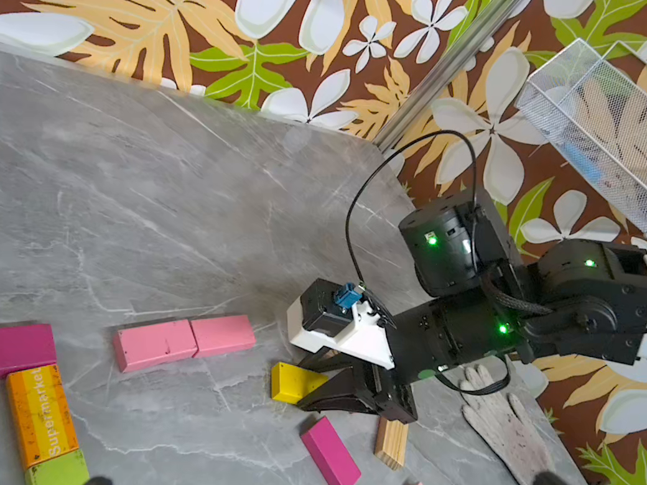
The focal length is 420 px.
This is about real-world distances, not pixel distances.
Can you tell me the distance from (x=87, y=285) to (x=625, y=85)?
2.566ft

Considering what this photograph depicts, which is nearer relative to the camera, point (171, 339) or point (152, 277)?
point (171, 339)

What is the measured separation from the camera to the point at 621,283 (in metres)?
0.275

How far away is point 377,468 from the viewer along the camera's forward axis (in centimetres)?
41.7

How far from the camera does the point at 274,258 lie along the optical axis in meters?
0.505

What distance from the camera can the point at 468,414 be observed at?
558 mm

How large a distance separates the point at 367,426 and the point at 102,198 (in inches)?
13.62

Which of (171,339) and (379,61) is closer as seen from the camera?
(171,339)

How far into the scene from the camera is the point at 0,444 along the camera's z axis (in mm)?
249

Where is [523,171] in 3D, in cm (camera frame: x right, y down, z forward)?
(36.6, -11.9, 77.9)

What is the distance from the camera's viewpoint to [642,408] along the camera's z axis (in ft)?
2.136

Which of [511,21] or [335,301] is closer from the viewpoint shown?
[335,301]

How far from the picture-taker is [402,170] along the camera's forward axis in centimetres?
95.5

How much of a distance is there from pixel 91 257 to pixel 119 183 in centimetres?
9.4

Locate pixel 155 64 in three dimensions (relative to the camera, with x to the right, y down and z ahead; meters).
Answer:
(-0.227, -0.223, 0.574)

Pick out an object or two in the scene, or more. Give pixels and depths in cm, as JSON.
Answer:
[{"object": "green block", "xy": [55, 484], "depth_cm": 24.3}, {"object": "orange block", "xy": [43, 415], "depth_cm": 25.9}, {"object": "bare wooden block", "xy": [391, 443], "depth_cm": 43.1}, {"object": "loose magenta block", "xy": [330, 454], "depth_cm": 37.5}]

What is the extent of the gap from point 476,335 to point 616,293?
0.097m

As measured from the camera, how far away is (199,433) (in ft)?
1.075
